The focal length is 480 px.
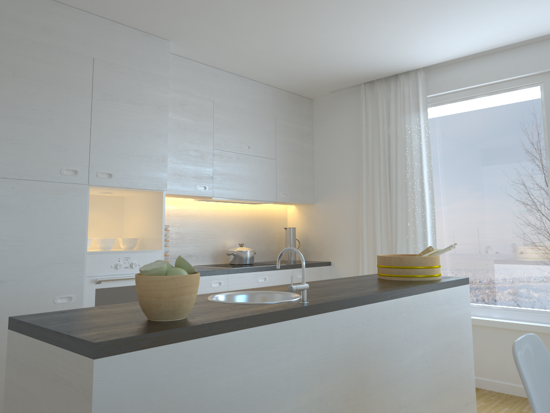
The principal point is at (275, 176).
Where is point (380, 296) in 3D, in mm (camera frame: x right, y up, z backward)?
(476, -541, -2154)

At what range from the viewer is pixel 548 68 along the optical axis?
3.65 metres

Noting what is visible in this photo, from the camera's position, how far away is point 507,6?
10.3 feet

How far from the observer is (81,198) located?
119 inches

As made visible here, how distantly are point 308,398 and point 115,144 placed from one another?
218 centimetres

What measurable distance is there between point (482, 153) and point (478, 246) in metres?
0.78

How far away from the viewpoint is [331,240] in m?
4.90

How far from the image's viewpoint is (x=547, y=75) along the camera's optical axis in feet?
12.2

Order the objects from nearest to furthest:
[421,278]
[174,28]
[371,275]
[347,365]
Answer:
1. [347,365]
2. [421,278]
3. [371,275]
4. [174,28]

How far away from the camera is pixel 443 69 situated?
13.9 ft

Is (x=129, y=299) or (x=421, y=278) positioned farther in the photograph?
(x=129, y=299)

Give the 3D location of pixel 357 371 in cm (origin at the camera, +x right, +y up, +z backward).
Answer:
(34, -81, -197)

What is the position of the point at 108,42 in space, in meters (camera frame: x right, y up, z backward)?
(-1.14, 0.92, -3.26)

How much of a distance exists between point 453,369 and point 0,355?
250cm

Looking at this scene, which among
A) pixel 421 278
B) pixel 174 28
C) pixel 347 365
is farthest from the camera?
pixel 174 28

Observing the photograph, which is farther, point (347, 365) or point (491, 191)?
point (491, 191)

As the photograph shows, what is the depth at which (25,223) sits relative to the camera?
2.77m

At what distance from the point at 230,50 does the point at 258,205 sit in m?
1.78

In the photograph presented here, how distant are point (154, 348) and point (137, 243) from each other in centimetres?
250

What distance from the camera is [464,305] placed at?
9.28 feet

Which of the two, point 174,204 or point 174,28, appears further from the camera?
point 174,204

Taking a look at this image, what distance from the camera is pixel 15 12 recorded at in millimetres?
2835

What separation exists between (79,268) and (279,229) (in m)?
2.58
